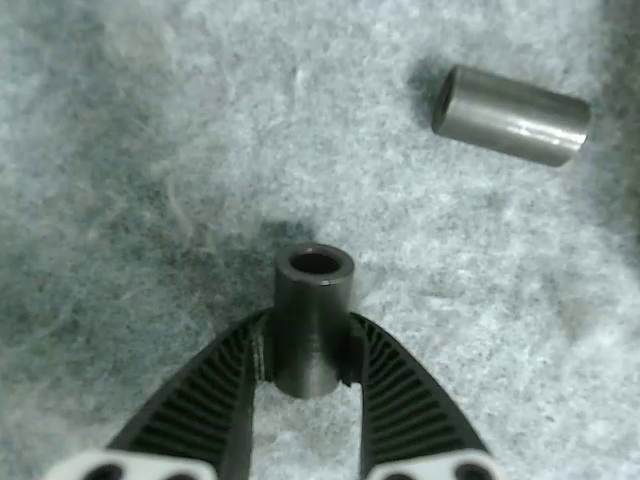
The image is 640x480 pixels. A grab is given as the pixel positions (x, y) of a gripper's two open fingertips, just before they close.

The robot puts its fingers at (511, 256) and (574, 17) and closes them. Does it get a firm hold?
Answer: Yes

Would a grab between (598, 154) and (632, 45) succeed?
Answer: No

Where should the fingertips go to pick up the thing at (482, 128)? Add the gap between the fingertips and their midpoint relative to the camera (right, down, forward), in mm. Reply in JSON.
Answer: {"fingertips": [[481, 197], [519, 50]], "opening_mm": 40, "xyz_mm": [44, -31, 119]}

